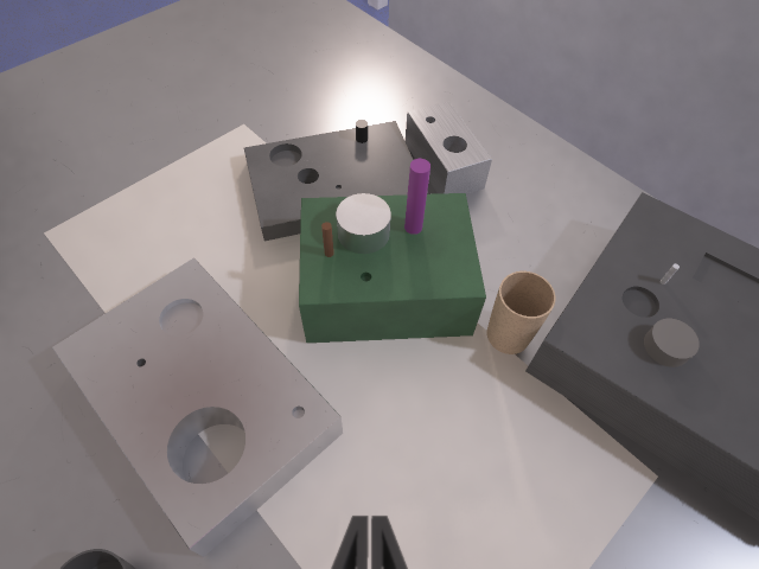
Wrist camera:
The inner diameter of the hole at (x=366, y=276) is 0.008 m.
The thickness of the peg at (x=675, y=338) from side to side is 0.032 m.
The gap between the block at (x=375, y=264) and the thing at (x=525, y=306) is 0.009 m.
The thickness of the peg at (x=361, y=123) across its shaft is 0.013 m.
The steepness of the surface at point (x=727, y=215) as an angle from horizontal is 90°.
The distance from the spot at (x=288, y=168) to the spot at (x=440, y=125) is 0.157 m.
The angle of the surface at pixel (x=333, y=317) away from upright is 0°.
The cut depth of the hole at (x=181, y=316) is 0.006 m.
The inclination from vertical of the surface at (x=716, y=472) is 0°.
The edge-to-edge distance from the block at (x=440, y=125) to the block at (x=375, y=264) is 0.046 m.
